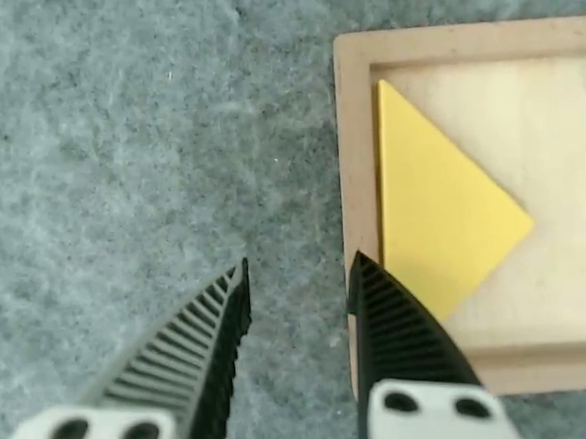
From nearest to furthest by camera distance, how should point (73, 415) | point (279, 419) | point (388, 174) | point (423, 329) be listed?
point (73, 415) → point (423, 329) → point (388, 174) → point (279, 419)

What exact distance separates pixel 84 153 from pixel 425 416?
12.9cm

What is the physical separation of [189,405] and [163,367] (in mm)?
13

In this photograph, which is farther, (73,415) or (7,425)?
(7,425)

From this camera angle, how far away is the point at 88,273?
14.6 centimetres

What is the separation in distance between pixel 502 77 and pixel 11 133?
0.16 meters

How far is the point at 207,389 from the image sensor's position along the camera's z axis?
82 millimetres

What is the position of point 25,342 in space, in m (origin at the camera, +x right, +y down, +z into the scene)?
(-0.095, 0.043, 0.149)

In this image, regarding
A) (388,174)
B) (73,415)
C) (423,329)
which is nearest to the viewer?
(73,415)

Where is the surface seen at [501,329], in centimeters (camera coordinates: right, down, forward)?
(7.3, 3.8, 14.8)

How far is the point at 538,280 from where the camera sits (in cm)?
14.6

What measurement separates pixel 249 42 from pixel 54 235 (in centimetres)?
9.3

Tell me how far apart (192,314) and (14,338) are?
90mm

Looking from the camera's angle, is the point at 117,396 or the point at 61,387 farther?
the point at 61,387

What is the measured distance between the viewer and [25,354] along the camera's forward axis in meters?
0.15

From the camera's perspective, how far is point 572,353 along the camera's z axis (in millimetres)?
147

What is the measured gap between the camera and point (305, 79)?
0.14 metres

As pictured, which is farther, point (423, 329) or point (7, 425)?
point (7, 425)

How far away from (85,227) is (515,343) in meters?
0.15

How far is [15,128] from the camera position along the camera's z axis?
14.1 cm

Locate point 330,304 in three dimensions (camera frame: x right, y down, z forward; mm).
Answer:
(13, 30, 148)

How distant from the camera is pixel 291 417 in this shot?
0.15m

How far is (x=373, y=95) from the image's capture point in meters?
0.14
